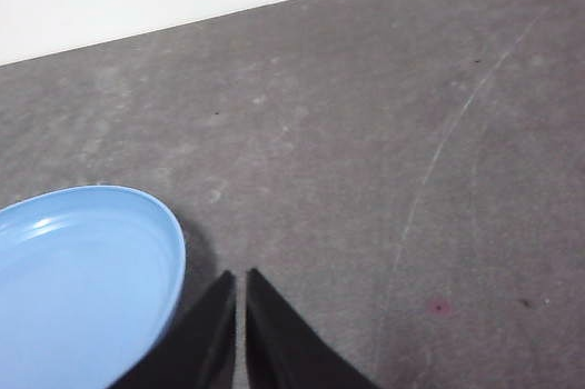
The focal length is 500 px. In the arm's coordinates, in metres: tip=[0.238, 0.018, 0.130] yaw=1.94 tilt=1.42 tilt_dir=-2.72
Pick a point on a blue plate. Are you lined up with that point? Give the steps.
Blue plate: pixel (30, 307)
Where the gripper would land if lowered straight down: below the image
Offset right in the image ~ -0.163 m
Offset up in the image ~ 0.128 m
Image right, in the arm's axes = (cos(yaw), sin(yaw)) = (cos(1.94), sin(1.94)) = (-0.361, 0.933)
Image up, in the arm's axes = (-sin(yaw), cos(yaw)) = (-0.933, -0.361)
Move = offset right * image right + offset up * image up = -0.163 * (-0.361, 0.933) + 0.128 * (-0.933, -0.361) = (-0.061, -0.198) m
New position = tip + move = (0.238, 0.018) + (-0.061, -0.198) = (0.177, -0.180) m
Length of the move = sqrt((-0.061)**2 + (-0.198)**2) = 0.207 m
Lined up (within 0.02 m)? 0.207 >= 0.02, so no
